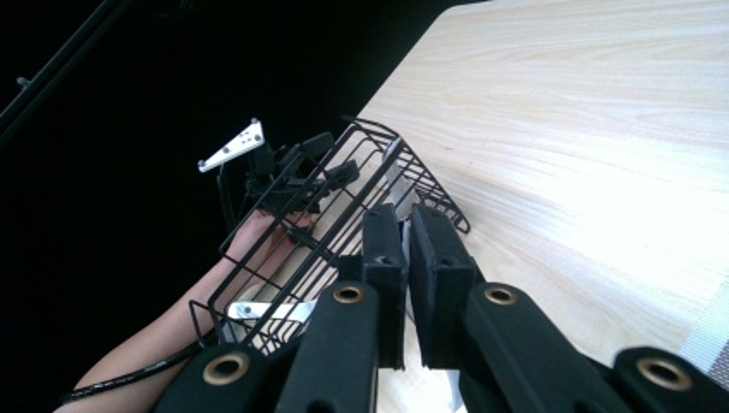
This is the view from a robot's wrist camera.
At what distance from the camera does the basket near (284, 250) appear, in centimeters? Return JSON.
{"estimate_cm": 49.3}
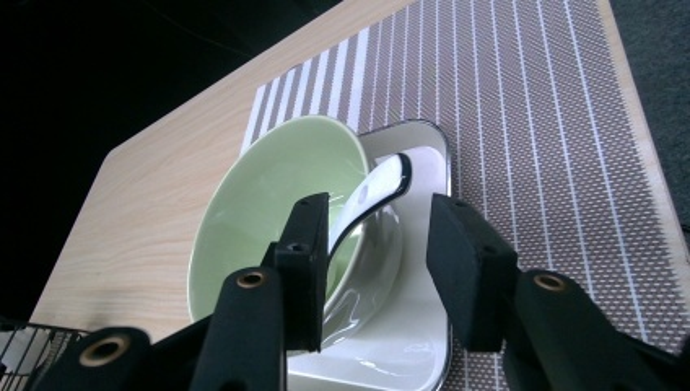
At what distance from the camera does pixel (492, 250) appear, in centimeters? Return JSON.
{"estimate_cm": 7.4}
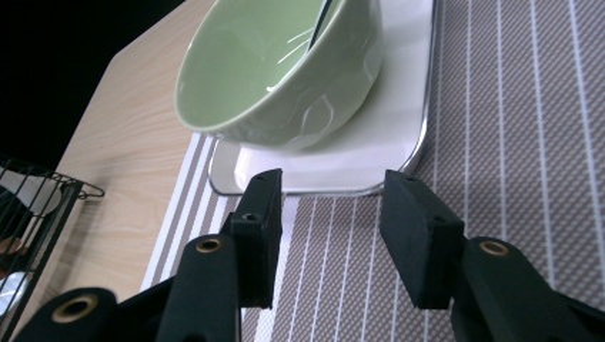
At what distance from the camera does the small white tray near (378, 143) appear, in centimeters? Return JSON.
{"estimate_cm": 15.8}
